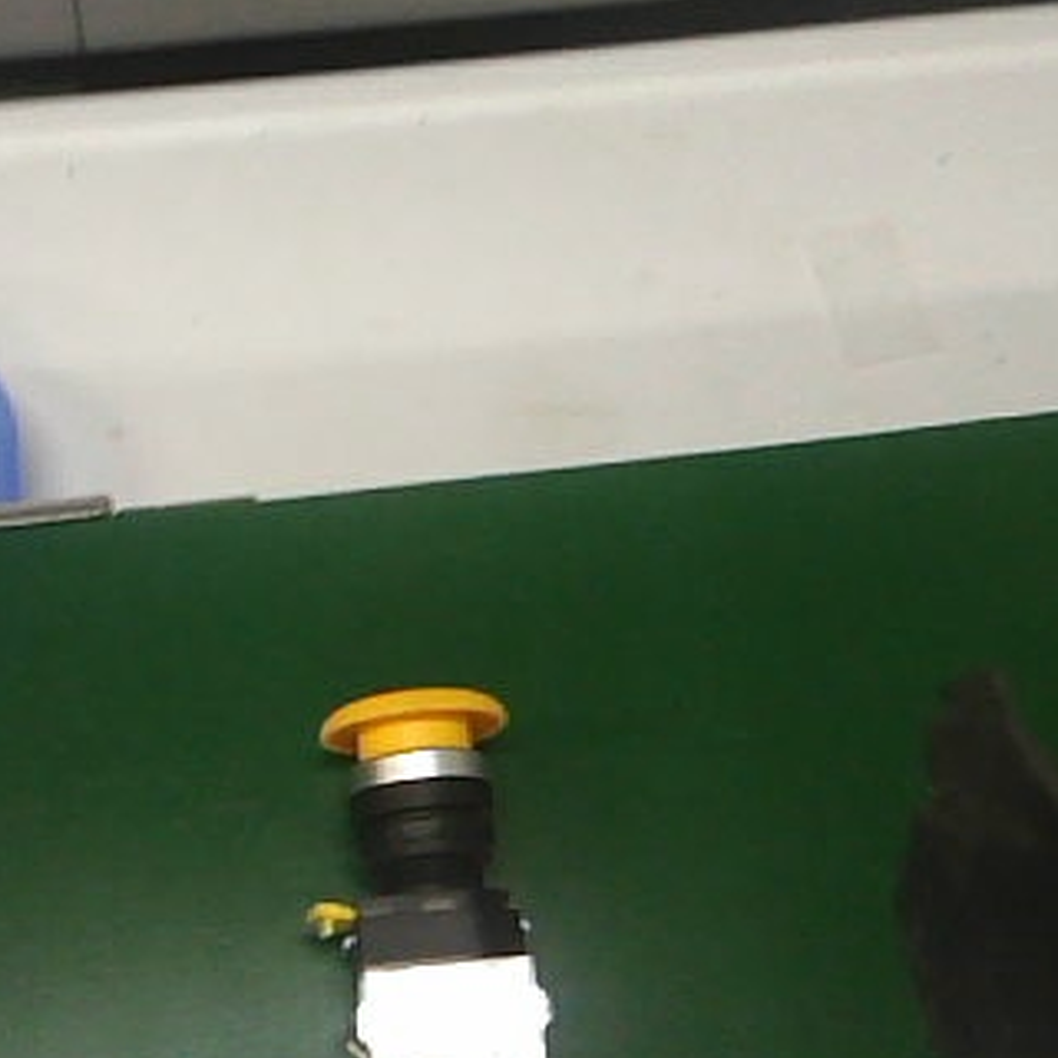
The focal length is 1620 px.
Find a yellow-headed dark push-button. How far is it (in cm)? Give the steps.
Position in the image: (451, 1029)
Edge pixels: (307, 916), (494, 889)
Size in pixels = √((494 - 307)² + (916 - 889)²) = 189 px
Physical size ≈ 3.8 cm
Depth = focal length · physical size / size in pixels = 1620 · 3.8 / 189 = 32.6 cm
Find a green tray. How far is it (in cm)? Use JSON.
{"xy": [54, 788], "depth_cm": 34.1}
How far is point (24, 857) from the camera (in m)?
0.335
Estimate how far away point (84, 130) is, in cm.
49.7
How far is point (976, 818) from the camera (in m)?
0.096
